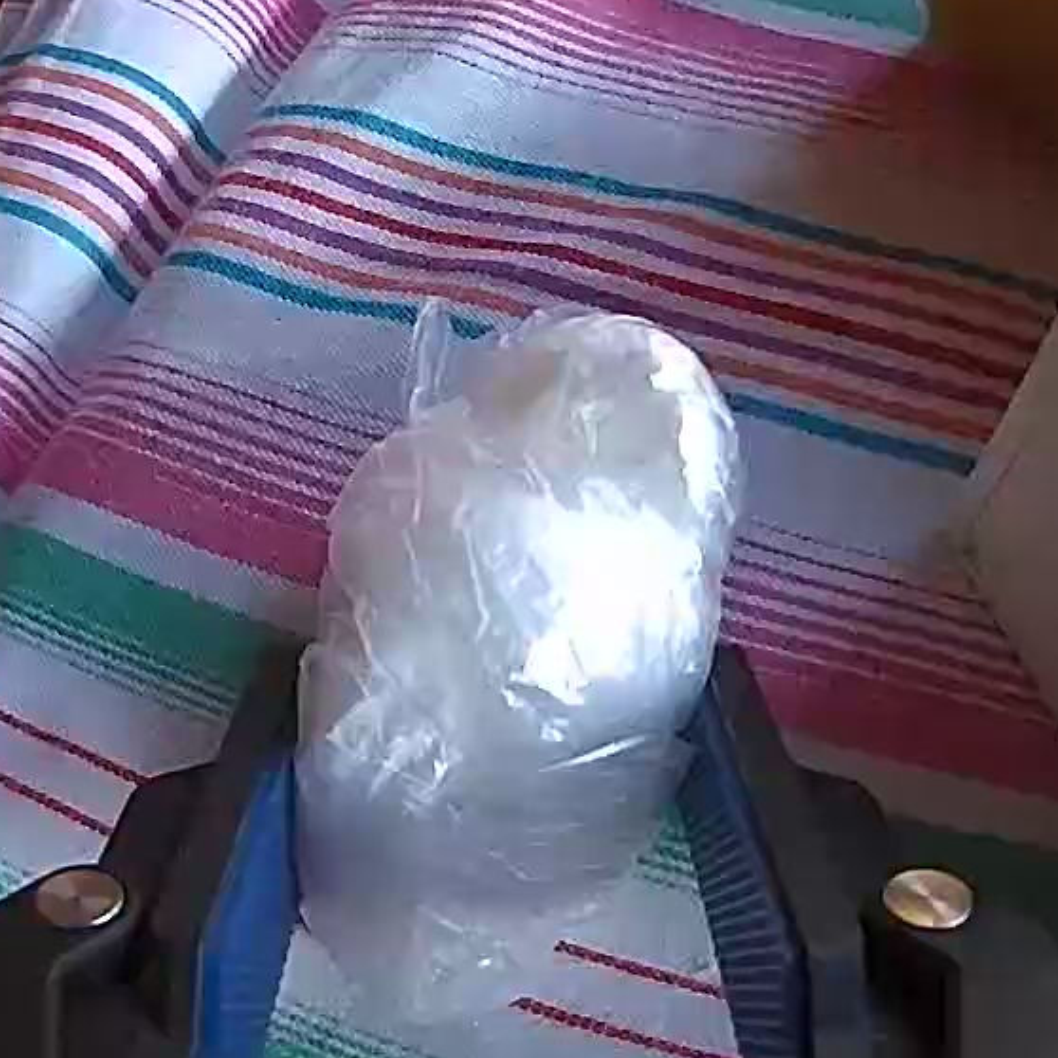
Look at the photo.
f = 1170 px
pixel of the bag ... column 526, row 562
